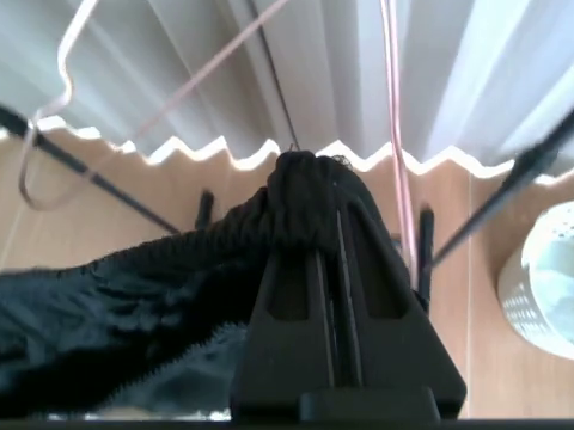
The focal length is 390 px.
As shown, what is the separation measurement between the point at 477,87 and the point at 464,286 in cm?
58.6

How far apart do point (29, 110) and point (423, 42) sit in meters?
1.32

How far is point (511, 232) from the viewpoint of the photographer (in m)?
1.21

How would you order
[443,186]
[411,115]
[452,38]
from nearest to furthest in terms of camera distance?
[452,38] → [411,115] → [443,186]

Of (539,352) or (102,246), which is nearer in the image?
(539,352)

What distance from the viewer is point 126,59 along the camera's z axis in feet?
3.15

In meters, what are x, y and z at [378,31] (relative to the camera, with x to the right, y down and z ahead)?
(0.185, -0.370, 0.781)

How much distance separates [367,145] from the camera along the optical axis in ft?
4.00

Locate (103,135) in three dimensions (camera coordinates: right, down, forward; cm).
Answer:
(-69.9, -30.4, 149.7)

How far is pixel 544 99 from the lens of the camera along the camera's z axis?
2.920ft

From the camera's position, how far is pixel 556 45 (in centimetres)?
75.1

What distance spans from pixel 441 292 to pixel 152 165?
111.6cm

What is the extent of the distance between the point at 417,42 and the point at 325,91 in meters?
0.27

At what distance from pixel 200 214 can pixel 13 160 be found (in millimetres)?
897

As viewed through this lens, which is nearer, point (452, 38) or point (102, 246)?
point (452, 38)

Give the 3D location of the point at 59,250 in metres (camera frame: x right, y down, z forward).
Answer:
(-0.838, 0.129, 1.445)

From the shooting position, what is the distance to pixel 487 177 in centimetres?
126.9

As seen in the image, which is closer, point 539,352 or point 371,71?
point 371,71

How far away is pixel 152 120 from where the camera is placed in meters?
1.25

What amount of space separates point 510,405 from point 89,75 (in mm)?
1468

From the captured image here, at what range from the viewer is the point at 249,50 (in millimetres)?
842

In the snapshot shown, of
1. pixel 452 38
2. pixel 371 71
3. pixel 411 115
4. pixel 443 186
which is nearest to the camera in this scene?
pixel 452 38

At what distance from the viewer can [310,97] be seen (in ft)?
3.35
